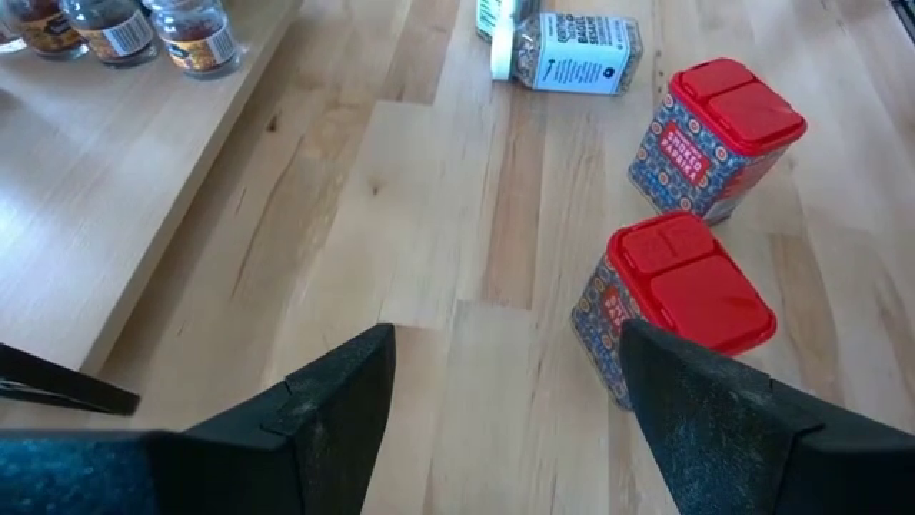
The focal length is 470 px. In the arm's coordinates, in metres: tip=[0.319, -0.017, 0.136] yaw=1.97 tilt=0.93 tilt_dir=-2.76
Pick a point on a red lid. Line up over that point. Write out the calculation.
Red lid: at (691, 288)
Going straight down, the gripper lands at: (476, 460)
Gap right in the picture: about 0.085 m
Gap up in the picture: about 0.051 m
Picture right, in the arm's axes = (cos(yaw), sin(yaw)) = (cos(1.97), sin(1.97)) = (-0.389, 0.921)
Picture up, in the arm's axes = (-sin(yaw), cos(yaw)) = (-0.921, -0.389)
Move = gap right * picture right + gap up * picture up = 0.085 * (-0.389, 0.921) + 0.051 * (-0.921, -0.389) = (-0.080, 0.058) m
Goal = tip + move = (0.319, -0.017) + (-0.080, 0.058) = (0.239, 0.041) m
Distance to move = sqrt((-0.080)^2 + 0.058^2) = 0.099 m
Lined up to begin with (within 0.02 m)? 0.099 >= 0.02, so no
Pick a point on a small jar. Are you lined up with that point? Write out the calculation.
Small jar: at (109, 22)
Going straight down, the gripper lands at: (476, 460)
Gap right in the picture: about -0.227 m
Gap up in the picture: about 0.237 m
Picture right, in the arm's axes = (cos(yaw), sin(yaw)) = (cos(1.97), sin(1.97)) = (-0.389, 0.921)
Picture up, in the arm's axes = (-sin(yaw), cos(yaw)) = (-0.921, -0.389)
Move = gap right * picture right + gap up * picture up = -0.227 * (-0.389, 0.921) + 0.237 * (-0.921, -0.389) = (-0.130, -0.301) m
Goal = tip + move = (0.319, -0.017) + (-0.130, -0.301) = (0.189, -0.318) m
Distance to move = sqrt((-0.130)^2 + (-0.301)^2) = 0.328 m
Lined up (within 0.02 m)? 0.328 >= 0.02, so no
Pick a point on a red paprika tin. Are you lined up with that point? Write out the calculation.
Red paprika tin: at (725, 126)
Going straight down, the gripper lands at: (476, 460)
Gap right in the picture: about 0.130 m
Gap up in the picture: about 0.147 m
Picture right, in the arm's axes = (cos(yaw), sin(yaw)) = (cos(1.97), sin(1.97)) = (-0.389, 0.921)
Picture up, in the arm's axes = (-sin(yaw), cos(yaw)) = (-0.921, -0.389)
Move = gap right * picture right + gap up * picture up = 0.130 * (-0.389, 0.921) + 0.147 * (-0.921, -0.389) = (-0.186, 0.063) m
Goal = tip + move = (0.319, -0.017) + (-0.186, 0.063) = (0.133, 0.046) m
Distance to move = sqrt((-0.186)^2 + 0.063^2) = 0.196 m
Lined up (within 0.02 m)? 0.196 >= 0.02, so no
